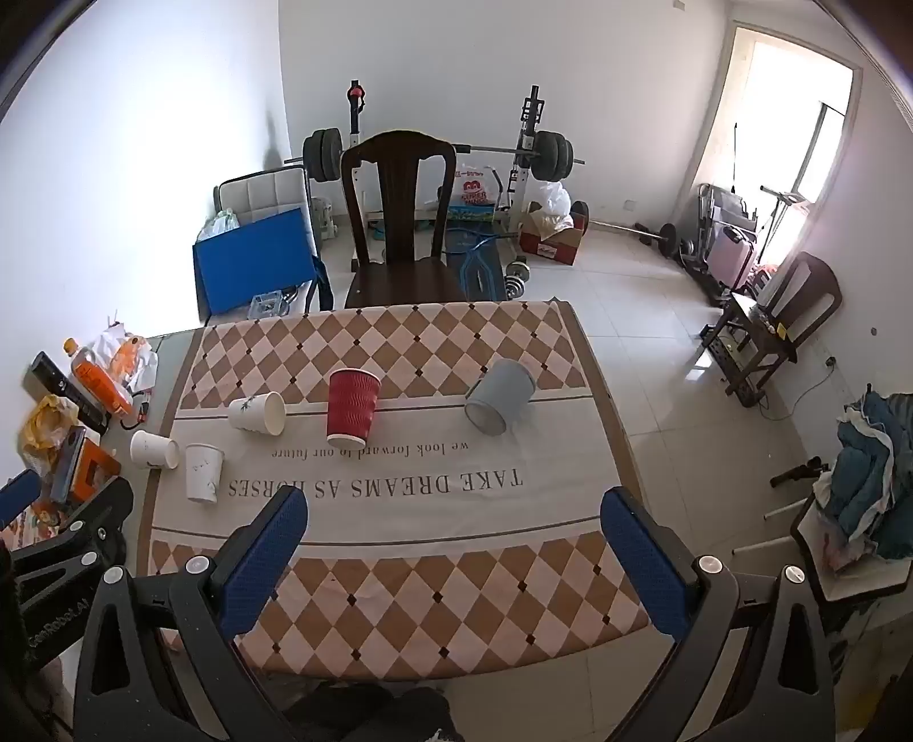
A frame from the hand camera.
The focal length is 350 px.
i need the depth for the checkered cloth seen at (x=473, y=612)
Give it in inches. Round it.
Its depth is about 16 in.
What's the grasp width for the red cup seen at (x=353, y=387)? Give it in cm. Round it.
I'd say 7 cm.
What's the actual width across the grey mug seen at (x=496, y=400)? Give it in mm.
Around 83 mm, I'd say.
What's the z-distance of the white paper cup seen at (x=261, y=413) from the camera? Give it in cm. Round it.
It's 49 cm away.
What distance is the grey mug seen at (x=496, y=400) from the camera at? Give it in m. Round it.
Maybe 0.52 m.
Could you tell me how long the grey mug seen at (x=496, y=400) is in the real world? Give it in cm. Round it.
It comes to about 12 cm.
